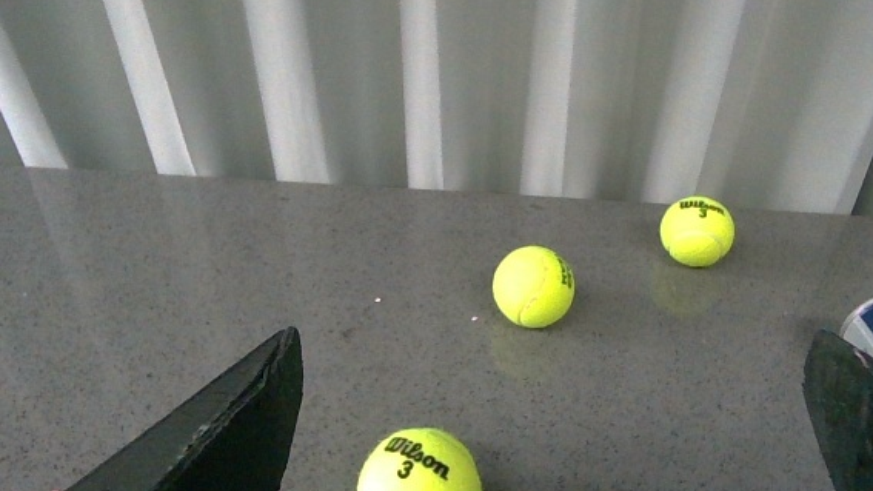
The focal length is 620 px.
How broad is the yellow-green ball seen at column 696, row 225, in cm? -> 6.6 centimetres.
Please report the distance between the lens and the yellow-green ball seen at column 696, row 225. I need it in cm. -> 57.4 centimetres.
